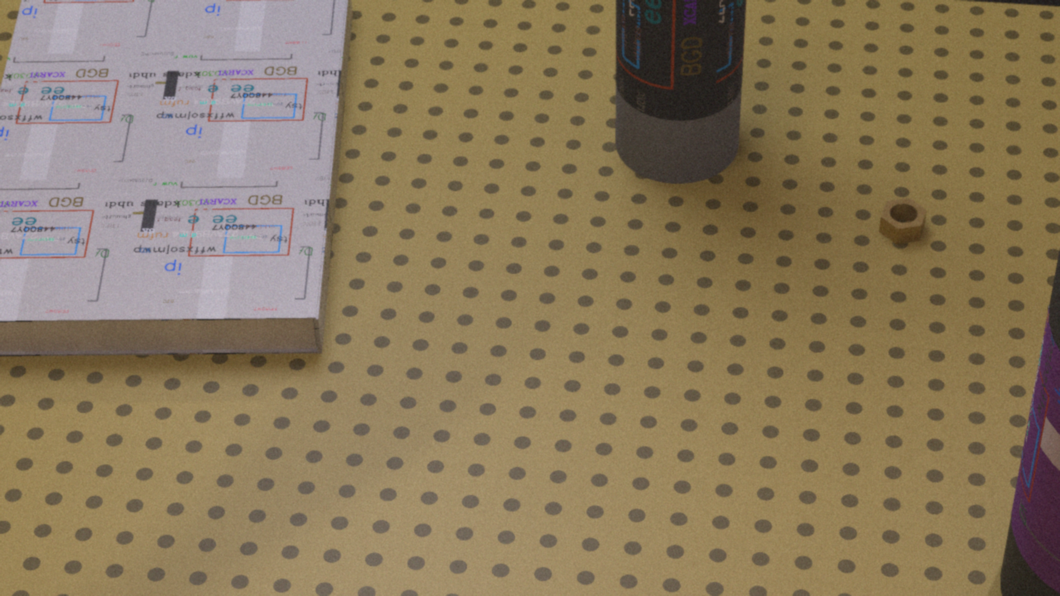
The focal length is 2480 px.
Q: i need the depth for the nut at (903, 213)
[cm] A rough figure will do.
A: 116
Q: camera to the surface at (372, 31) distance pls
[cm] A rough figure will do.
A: 127
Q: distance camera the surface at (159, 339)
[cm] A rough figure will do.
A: 111
